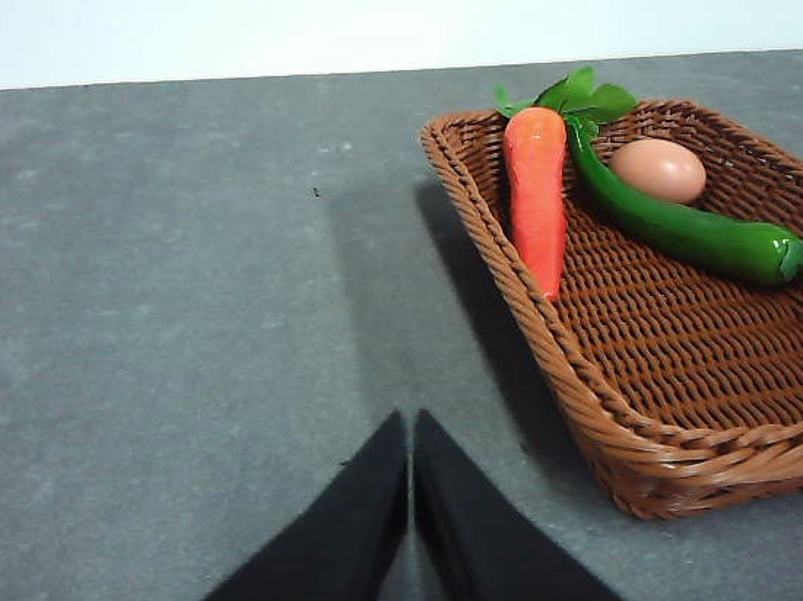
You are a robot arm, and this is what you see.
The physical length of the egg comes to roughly 0.06 meters.
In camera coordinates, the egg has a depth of 0.40 meters.
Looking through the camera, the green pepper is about 0.36 meters away.
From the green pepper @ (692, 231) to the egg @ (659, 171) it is 0.06 meters.
